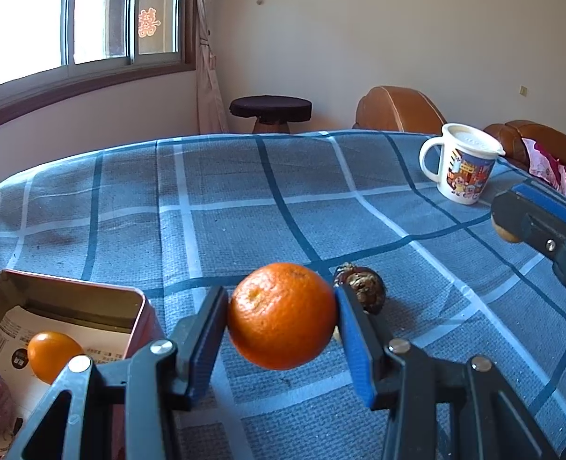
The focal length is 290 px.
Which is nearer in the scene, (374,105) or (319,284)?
(319,284)

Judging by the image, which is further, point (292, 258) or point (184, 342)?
point (292, 258)

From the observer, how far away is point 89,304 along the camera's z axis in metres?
0.158

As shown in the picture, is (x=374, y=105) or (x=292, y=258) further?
(x=374, y=105)

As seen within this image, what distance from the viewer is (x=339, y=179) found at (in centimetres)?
36.1

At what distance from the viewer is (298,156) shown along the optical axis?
0.358m

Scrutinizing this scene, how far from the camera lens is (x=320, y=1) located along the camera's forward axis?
1.746 meters

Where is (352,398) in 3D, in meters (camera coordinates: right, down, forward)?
(0.041, 0.100, 0.144)

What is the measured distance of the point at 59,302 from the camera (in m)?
0.160

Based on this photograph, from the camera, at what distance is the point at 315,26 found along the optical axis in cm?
187.7

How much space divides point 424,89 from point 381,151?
2184mm

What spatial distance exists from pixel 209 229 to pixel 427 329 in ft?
0.692

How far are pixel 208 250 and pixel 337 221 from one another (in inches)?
5.54

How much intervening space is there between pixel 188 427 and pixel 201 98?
2.359 metres

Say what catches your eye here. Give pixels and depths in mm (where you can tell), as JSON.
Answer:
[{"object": "dark wrinkled fruit", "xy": [361, 286]}, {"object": "sofa", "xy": [560, 152]}, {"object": "dark stool", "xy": [271, 108], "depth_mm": 1815}, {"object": "orange mandarin", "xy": [283, 316], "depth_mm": 101}, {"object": "small orange fruit", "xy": [53, 355], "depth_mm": 117}, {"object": "metal tin", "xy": [55, 302], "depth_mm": 160}]

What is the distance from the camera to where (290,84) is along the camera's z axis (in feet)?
7.174

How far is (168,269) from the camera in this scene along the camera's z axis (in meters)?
0.224

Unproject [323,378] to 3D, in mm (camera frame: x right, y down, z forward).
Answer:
(25, 90, 157)
